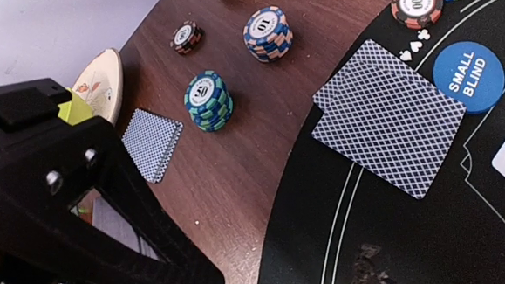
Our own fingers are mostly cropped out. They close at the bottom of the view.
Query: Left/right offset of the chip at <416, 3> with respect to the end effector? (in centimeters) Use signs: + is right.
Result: +12.9
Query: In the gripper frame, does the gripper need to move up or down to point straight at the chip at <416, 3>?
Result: up
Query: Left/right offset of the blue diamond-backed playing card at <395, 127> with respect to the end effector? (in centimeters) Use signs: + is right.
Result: +9.9
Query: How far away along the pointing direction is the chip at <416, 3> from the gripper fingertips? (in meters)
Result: 0.126
